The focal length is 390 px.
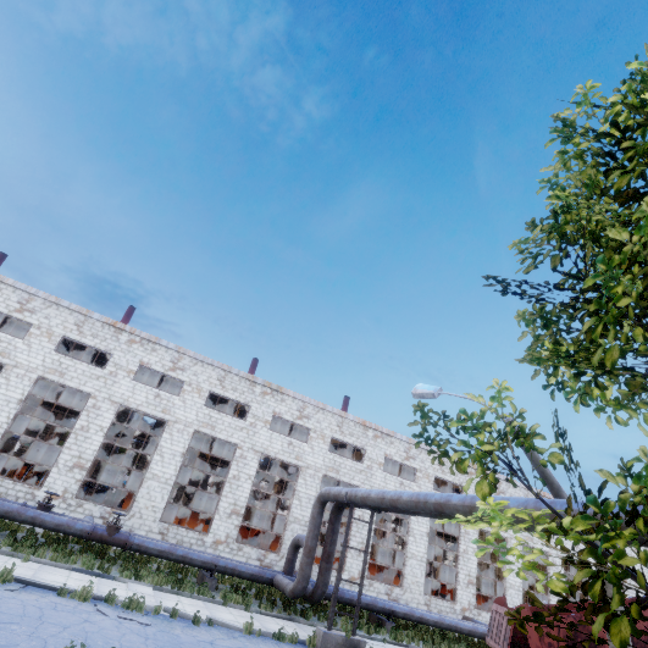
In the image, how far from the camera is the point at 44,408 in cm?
3418

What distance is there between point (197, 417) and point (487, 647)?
22.3 m

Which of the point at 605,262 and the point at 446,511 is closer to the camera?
the point at 605,262

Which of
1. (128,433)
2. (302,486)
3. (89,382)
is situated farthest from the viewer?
(128,433)

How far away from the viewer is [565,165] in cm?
603

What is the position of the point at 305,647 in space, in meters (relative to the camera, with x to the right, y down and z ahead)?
(-0.69, 11.07, 13.42)

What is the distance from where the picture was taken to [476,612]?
27942mm

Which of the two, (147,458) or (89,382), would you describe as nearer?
(89,382)

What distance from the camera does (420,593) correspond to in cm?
2649

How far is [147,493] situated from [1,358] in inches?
421

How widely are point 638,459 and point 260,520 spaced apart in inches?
1684

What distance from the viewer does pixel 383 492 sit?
14.1 metres

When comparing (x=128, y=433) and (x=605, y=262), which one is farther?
(x=128, y=433)

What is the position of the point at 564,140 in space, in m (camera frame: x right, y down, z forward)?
(3.41, -2.61, 5.80)

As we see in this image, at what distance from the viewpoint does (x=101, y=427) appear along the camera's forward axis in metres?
21.0

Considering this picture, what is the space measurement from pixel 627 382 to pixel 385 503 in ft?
34.8

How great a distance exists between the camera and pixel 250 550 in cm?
2254

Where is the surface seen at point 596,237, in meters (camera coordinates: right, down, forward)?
(2.94, -0.94, 4.45)

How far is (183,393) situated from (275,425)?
13.6 m

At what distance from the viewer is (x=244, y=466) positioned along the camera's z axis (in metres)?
23.9

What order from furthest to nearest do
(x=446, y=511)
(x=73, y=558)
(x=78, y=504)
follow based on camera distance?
1. (x=78, y=504)
2. (x=73, y=558)
3. (x=446, y=511)

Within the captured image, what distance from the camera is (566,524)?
11.6ft

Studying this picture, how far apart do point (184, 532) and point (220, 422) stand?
244 inches
